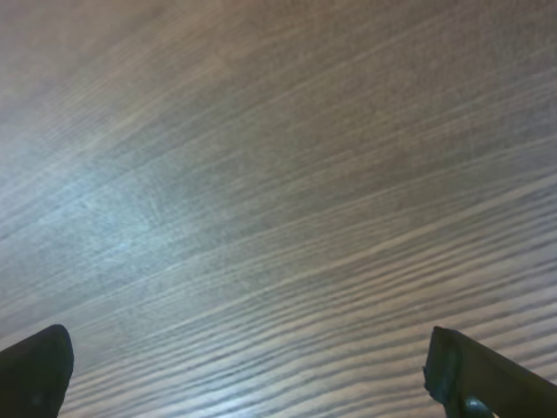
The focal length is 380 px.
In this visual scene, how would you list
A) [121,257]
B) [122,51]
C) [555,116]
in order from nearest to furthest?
[555,116] < [122,51] < [121,257]

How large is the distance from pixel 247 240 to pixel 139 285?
8.0cm

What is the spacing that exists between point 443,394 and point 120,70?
0.733ft

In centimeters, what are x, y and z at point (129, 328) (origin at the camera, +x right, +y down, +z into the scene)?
(-9.9, 7.9, 24.3)

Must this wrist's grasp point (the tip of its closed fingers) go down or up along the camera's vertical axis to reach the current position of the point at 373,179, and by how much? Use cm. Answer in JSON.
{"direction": "up", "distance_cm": 5.0}

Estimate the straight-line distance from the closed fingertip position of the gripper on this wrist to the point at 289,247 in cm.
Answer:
12.1

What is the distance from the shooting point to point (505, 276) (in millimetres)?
195

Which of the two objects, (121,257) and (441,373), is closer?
(441,373)

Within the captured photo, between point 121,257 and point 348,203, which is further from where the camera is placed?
point 121,257

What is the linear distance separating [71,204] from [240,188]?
117 mm

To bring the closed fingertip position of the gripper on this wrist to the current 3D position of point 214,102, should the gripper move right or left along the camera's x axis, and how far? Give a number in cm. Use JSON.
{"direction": "left", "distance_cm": 3.0}

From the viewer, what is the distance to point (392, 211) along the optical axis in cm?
20.0

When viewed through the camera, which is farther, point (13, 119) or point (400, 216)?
point (13, 119)

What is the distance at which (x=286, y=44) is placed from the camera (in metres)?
0.198

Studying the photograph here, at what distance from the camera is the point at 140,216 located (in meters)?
0.229

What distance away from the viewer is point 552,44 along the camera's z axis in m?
0.176

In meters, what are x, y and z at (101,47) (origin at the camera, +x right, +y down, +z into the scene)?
(-0.106, -0.097, 0.218)

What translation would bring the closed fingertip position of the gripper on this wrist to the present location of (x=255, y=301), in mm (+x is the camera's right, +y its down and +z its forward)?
(-7, 20, 128)

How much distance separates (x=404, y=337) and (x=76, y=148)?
0.743 ft

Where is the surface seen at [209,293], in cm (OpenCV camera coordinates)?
(-4.2, 5.1, 22.8)

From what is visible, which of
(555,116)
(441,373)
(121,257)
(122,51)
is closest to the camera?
(441,373)

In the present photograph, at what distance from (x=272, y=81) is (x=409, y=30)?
0.234 feet

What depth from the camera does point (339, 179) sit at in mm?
203

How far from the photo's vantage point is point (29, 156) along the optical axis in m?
0.239

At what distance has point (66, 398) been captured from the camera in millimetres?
263

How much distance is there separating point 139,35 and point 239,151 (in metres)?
0.090

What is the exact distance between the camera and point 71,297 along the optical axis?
24.9 cm
